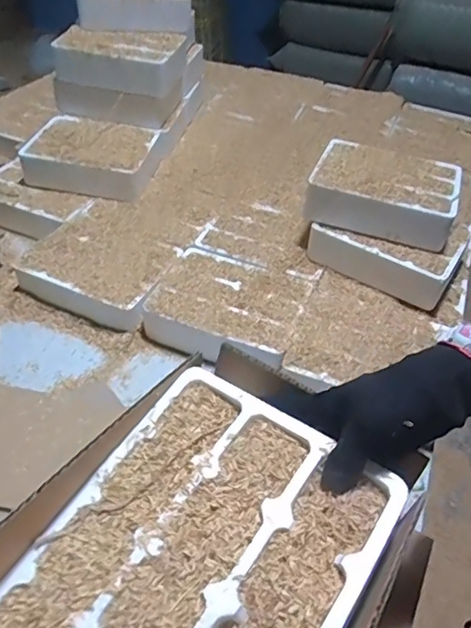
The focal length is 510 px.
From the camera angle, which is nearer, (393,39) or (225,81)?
(225,81)

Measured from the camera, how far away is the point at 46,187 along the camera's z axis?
103.6 centimetres

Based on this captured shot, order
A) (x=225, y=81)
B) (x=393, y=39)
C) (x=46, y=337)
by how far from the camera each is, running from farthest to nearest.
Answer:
(x=393, y=39) → (x=225, y=81) → (x=46, y=337)

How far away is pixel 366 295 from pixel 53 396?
524 mm

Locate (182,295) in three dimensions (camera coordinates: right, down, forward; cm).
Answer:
(-8.6, -3.1, 84.3)

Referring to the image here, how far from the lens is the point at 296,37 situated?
102.84 inches

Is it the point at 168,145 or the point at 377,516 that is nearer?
the point at 377,516

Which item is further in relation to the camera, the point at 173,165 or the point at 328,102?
the point at 328,102

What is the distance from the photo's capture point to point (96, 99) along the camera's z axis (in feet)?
3.560

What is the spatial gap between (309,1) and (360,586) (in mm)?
2798

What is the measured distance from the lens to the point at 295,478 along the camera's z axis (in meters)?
0.341

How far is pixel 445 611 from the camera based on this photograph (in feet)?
4.101

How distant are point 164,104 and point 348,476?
97.3 cm

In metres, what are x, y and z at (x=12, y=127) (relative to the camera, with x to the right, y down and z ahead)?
(-0.533, -0.446, 1.227)

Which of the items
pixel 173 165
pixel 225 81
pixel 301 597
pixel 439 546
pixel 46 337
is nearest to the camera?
pixel 301 597

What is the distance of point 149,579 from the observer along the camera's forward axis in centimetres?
30.9

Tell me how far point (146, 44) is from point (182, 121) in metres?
0.216

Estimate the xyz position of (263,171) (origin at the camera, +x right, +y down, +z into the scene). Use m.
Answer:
(0.064, -0.320, 1.151)

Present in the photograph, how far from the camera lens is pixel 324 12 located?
2.474m

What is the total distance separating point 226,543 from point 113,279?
1.990ft

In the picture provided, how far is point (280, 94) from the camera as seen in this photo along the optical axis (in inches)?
56.40

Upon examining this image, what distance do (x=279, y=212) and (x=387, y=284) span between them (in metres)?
0.288

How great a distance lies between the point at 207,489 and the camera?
1.119ft
